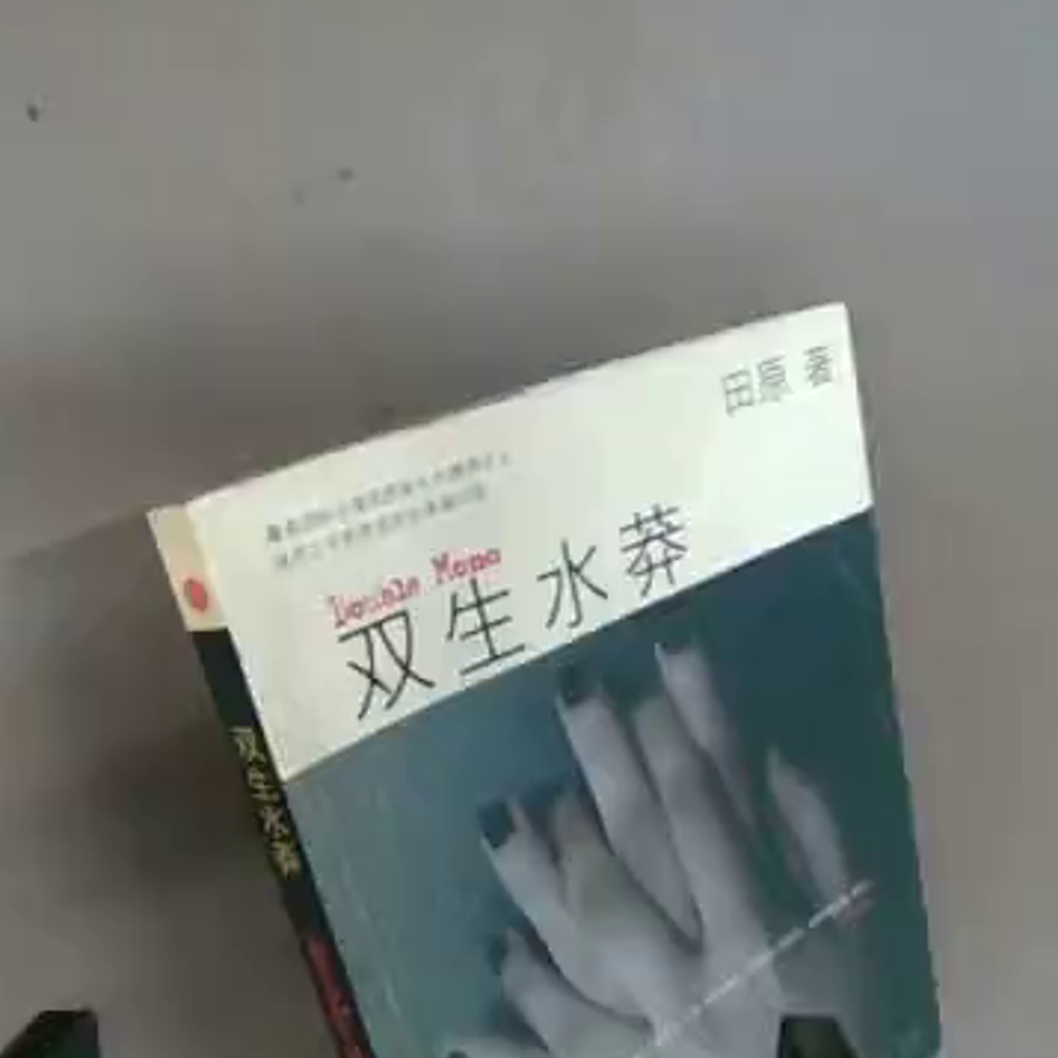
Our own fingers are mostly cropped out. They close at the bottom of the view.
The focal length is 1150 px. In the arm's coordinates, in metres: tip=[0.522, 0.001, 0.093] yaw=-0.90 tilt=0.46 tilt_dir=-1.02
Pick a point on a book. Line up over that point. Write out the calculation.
Book: pixel (591, 795)
Where the gripper would land: (330, 897)
Gap right in the image ≈ 0.061 m
Gap up in the image ≈ 0.006 m
Image right, in the arm's axes = (cos(yaw), sin(yaw)) = (cos(-0.90), sin(-0.90)) = (0.622, -0.783)
Image up, in the arm's axes = (-sin(yaw), cos(yaw)) = (0.783, 0.622)
Move = gap right * image right + gap up * image up = 0.061 * (0.622, -0.783) + 0.006 * (0.783, 0.622) = (0.043, -0.044) m
New position = tip + move = (0.522, 0.001) + (0.043, -0.044) = (0.565, -0.043) m
Length of the move = sqrt(0.043^2 + (-0.044)^2) = 0.062 m
Lined up before the move (within 0.02 m)? 0.062 >= 0.02, so no
